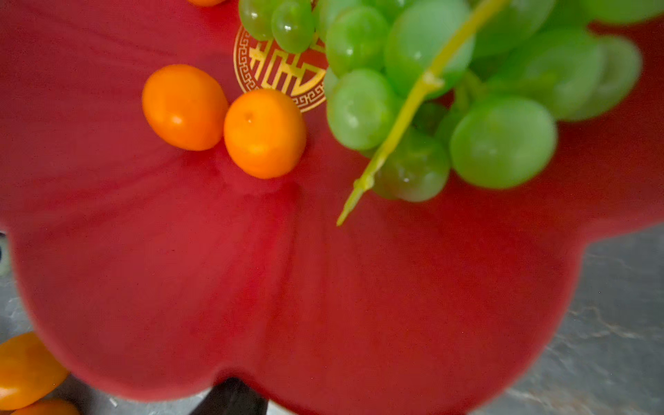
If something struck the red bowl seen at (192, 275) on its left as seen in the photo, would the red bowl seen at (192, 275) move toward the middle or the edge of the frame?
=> the middle
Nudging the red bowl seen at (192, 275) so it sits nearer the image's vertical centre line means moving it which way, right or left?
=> right
